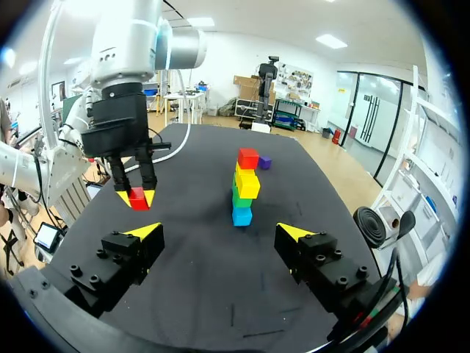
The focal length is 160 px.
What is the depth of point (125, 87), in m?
0.137
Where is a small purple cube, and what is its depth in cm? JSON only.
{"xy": [265, 161], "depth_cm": 45.9}
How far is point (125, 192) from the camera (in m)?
0.213
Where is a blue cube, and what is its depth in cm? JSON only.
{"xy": [242, 216], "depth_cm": 27.2}
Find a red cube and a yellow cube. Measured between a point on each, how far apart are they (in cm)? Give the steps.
Red cube: pixel (248, 157), depth ≈ 27.4 cm
Yellow cube: pixel (248, 187), depth ≈ 25.3 cm
Offset across the image ≈ 5.0 cm
Depth offset = 27.4 - 25.3 = 2.1 cm
Straight-line distance = sqrt(offset across the image^2 + depth offset^2) = sqrt(5.0^2 + 2.1^2) = 5.4 cm
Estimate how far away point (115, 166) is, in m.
0.198
